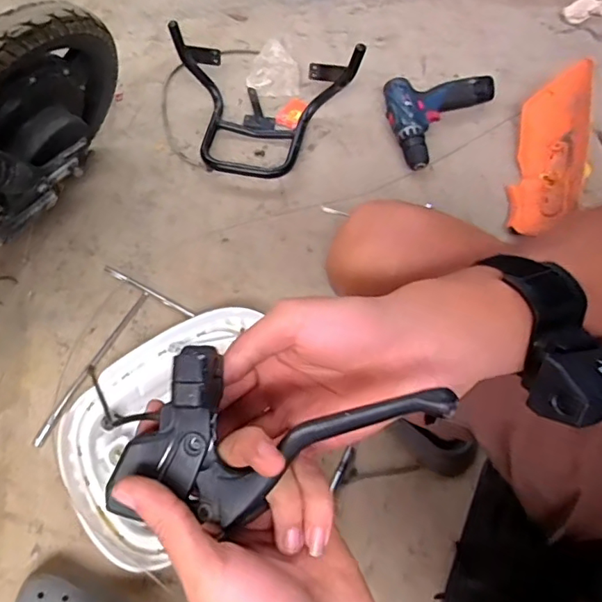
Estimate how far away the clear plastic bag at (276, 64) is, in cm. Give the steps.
Edge pixels: (272, 38), (272, 97)
Actual span ≈ 11.6 cm
Span in the image = 97 − 38 = 59 px
Focal length ≈ 520 px
Distance = focal length × actual span ÷ span in the image = 520 × 11.6 ÷ 59 = 102.2 cm
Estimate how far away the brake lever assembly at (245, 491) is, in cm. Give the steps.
Edge pixels: (106, 504), (456, 398)
Actual span ≈ 18.0 cm
Span in the image = √((456 − 106)² + (504 − 398)²) = 366 px
Distance = focal length × actual span ÷ span in the image = 520 × 18.0 ÷ 366 = 25.6 cm
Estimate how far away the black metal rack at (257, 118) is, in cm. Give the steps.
Edge pixels: (174, 46), (366, 48)
Actual span ≈ 33.7 cm
Span in the image = √((366 − 174)² + (48 − 46)²) = 192 px
Distance = focal length × actual span ÷ span in the image = 520 × 33.7 ÷ 192 = 91.3 cm
